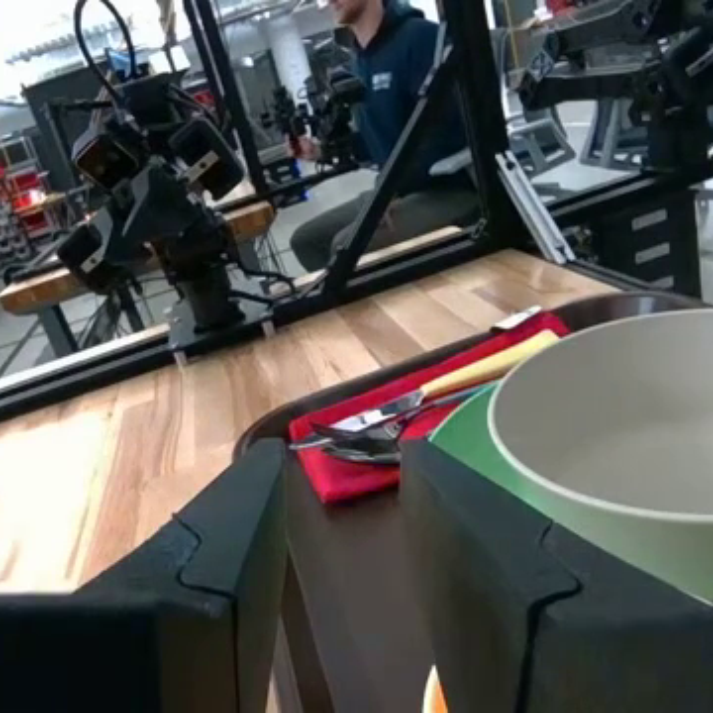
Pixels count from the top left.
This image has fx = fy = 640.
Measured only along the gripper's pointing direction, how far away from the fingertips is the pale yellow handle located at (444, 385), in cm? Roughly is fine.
approximately 35 cm
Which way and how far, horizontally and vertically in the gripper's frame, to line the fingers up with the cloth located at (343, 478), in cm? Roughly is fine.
right: 2 cm, then down: 16 cm
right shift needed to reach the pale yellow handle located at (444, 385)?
yes
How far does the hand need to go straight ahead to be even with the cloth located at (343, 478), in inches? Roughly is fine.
approximately 11 in
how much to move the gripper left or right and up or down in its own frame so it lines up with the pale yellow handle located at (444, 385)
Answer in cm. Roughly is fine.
right: 10 cm, then down: 13 cm
